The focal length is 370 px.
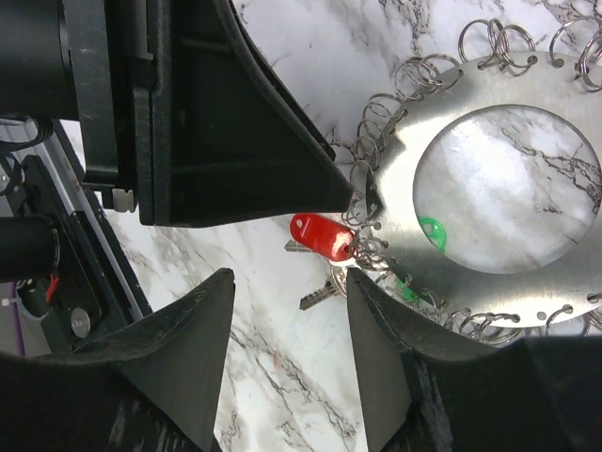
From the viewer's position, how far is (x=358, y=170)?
0.757 feet

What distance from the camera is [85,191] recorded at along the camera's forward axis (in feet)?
1.19

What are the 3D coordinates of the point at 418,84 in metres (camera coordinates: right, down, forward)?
(0.066, -0.083, 0.212)

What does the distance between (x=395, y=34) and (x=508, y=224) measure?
0.13m

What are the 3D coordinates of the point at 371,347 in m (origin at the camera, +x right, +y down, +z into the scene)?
(0.018, 0.032, 0.099)

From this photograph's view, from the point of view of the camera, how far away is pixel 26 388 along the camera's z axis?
0.144 ft

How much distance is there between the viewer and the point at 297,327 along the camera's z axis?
0.26 m

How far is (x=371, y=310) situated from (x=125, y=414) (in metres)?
0.06

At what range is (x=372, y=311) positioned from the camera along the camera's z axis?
9.8cm

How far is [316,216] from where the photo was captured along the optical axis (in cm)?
24.1

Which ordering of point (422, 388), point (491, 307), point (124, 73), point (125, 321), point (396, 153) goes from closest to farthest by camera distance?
point (422, 388)
point (124, 73)
point (491, 307)
point (396, 153)
point (125, 321)

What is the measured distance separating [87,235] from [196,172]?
292 millimetres

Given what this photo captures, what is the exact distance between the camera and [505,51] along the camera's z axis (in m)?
0.19

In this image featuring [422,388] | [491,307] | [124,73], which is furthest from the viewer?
[491,307]

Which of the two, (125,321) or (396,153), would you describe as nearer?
(396,153)

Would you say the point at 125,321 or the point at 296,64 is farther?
the point at 125,321

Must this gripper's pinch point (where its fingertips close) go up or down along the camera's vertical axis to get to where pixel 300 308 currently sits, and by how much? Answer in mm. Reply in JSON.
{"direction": "down", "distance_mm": 36}

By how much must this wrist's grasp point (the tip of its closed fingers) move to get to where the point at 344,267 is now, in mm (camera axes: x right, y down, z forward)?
(33, 6, 89)

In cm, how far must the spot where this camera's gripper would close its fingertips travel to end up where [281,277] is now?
11.3

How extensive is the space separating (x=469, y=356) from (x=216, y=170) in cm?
10.3

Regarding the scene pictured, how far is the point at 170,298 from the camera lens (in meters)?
0.31

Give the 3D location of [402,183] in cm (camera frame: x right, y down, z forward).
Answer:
(5.8, -2.7, 21.9)

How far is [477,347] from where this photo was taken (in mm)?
71

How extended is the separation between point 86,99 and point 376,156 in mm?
160

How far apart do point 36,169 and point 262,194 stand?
358 mm

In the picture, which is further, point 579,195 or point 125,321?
point 125,321

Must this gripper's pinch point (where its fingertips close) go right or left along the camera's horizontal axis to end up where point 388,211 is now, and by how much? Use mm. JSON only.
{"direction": "right", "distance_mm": 58}
